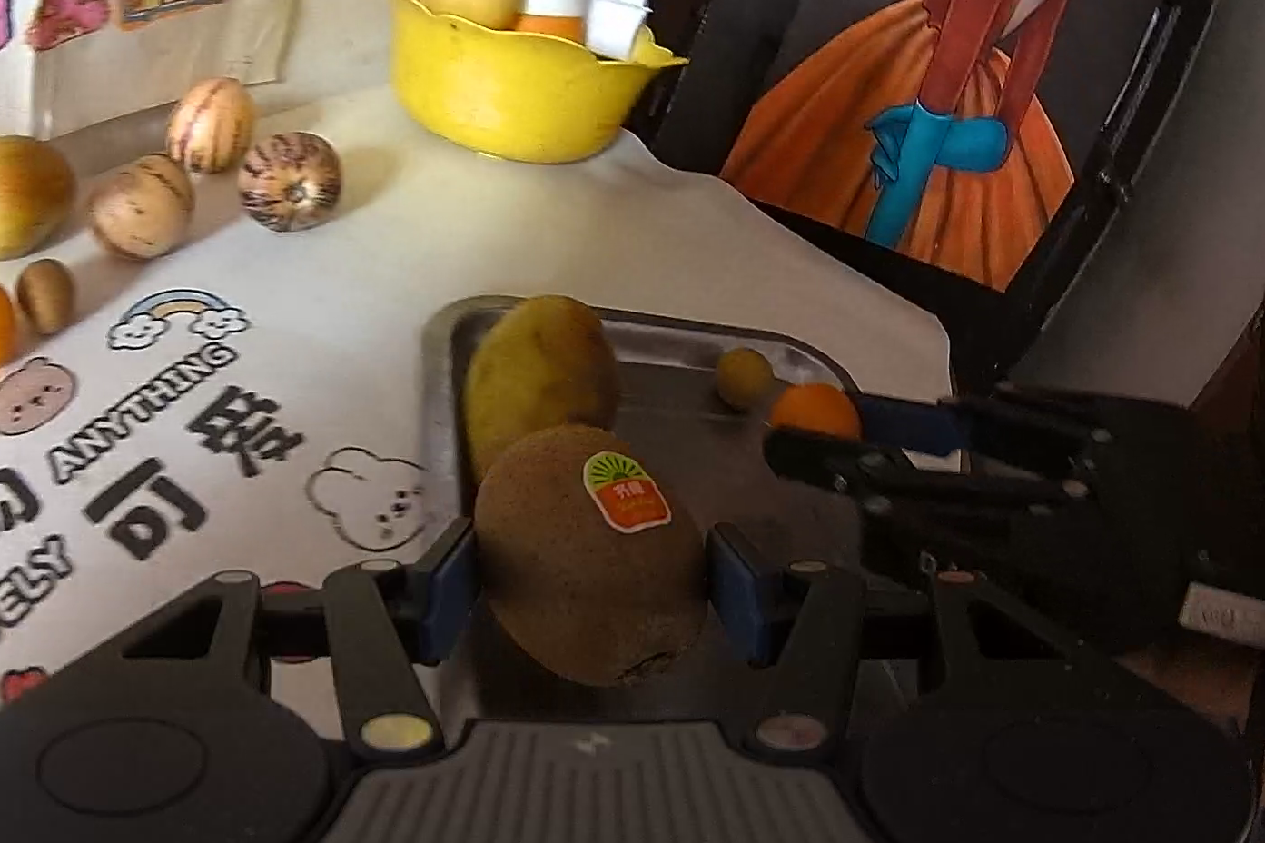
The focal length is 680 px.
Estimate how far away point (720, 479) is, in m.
0.26
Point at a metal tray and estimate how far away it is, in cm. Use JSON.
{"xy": [676, 422], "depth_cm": 27.8}
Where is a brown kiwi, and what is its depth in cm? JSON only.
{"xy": [599, 602], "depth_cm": 12.4}
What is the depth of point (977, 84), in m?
0.75
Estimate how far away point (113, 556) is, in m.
0.15
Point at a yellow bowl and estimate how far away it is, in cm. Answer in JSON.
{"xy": [508, 94], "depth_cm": 37.8}
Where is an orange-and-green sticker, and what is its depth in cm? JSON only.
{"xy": [630, 500], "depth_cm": 13.4}
